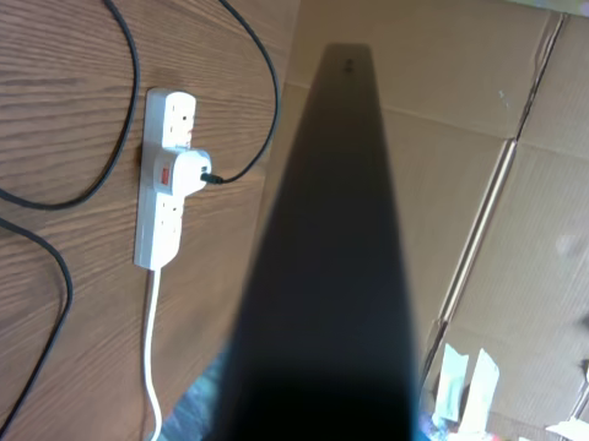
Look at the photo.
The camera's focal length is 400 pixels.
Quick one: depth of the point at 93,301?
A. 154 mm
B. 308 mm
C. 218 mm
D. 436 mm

D. 436 mm

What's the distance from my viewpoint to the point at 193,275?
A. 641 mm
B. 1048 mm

A. 641 mm

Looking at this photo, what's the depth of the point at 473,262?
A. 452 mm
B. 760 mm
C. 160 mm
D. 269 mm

B. 760 mm

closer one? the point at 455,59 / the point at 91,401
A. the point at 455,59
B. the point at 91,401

B. the point at 91,401

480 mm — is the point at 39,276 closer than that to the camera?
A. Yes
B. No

A. Yes

